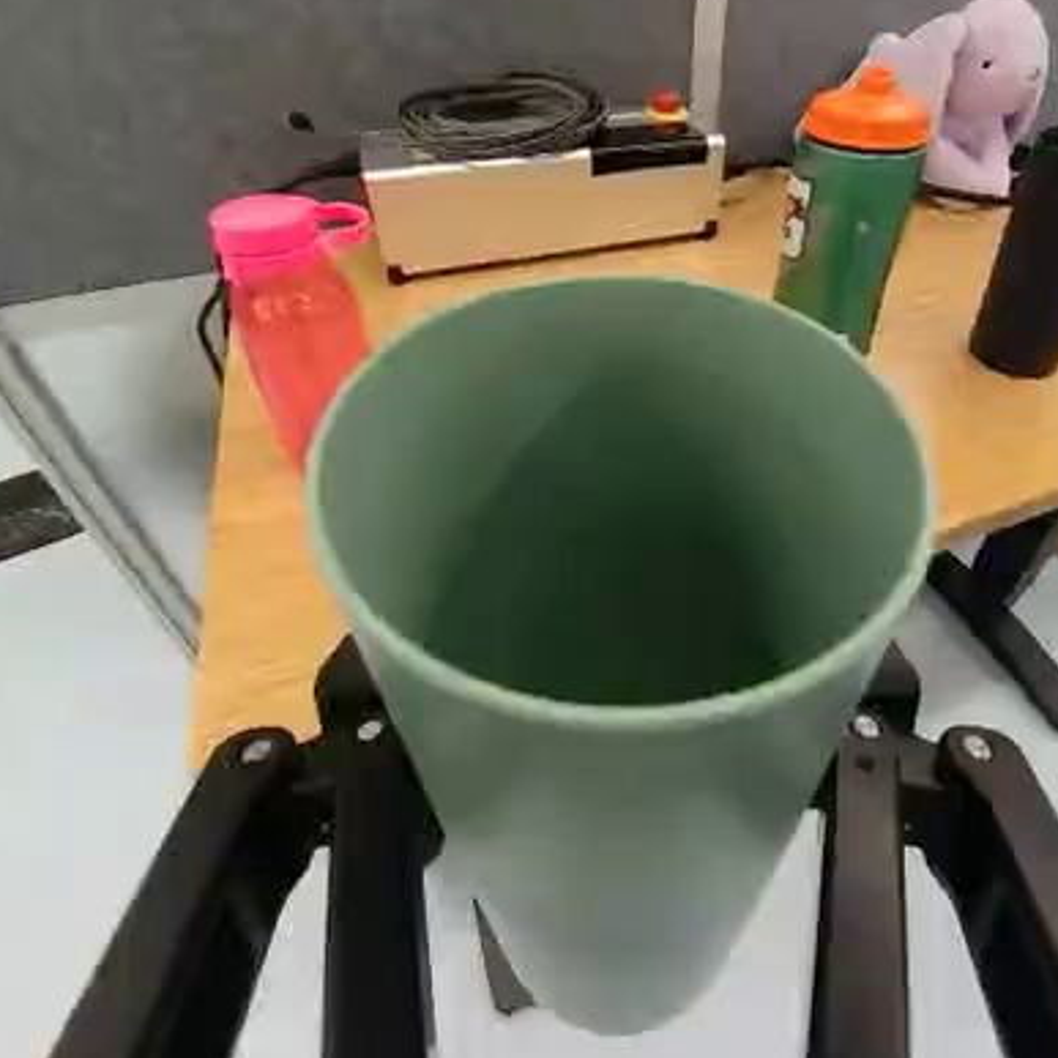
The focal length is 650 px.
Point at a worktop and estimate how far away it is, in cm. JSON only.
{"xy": [277, 583], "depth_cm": 36.8}
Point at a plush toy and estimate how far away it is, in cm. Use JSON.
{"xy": [988, 88], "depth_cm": 71.0}
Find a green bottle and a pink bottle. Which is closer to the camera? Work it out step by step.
Green bottle: pixel (840, 247), depth ~ 40.2 cm
Pink bottle: pixel (293, 343), depth ~ 35.6 cm
Depths: 35.6 < 40.2
Closer to the camera: pink bottle
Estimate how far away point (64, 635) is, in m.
1.143
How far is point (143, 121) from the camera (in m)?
0.647
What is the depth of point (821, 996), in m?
0.083
